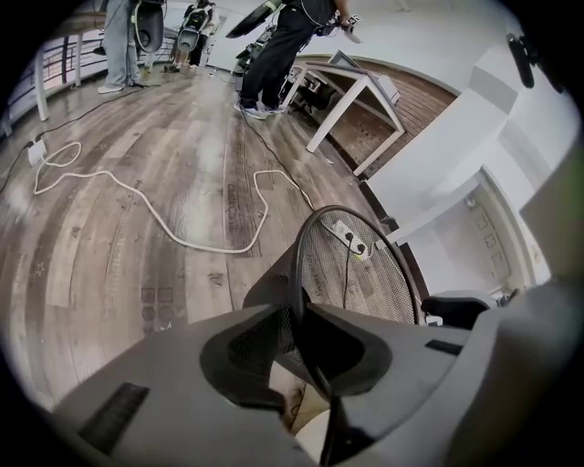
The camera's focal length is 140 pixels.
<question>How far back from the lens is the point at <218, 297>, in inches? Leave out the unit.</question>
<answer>10.7</answer>
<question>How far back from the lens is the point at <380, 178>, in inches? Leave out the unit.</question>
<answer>43.7</answer>
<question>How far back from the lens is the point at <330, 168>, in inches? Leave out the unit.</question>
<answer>44.9</answer>
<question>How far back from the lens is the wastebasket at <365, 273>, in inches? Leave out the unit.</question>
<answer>24.3</answer>
